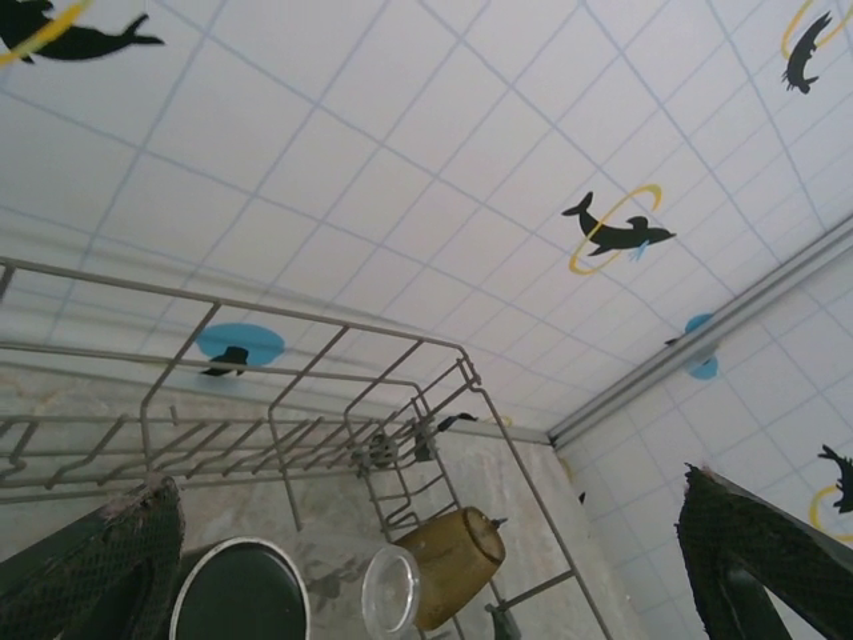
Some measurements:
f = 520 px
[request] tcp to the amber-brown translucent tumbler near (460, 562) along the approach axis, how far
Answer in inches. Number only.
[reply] 7.7
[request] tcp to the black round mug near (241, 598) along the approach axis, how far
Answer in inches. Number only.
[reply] 3.6
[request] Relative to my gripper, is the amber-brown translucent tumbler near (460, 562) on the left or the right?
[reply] right
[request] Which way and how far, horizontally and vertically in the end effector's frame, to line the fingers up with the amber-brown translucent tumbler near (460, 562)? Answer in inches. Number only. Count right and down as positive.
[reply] (1.0, 10.5)
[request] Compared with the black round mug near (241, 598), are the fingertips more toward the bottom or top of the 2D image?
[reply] top
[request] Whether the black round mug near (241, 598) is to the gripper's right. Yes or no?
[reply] no
